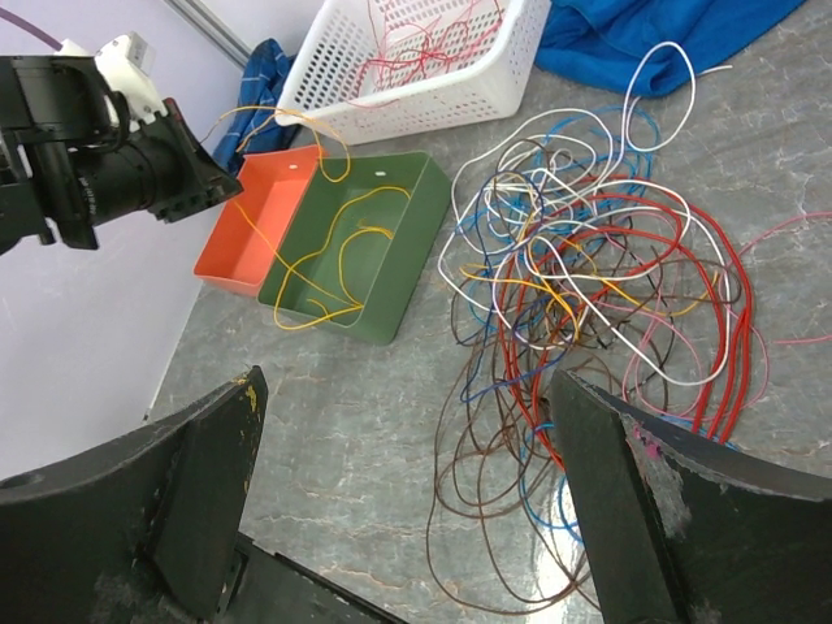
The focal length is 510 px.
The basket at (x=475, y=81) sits 41.6 cm from the gripper's fingertips.
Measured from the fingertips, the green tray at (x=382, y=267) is 35.5 cm away.
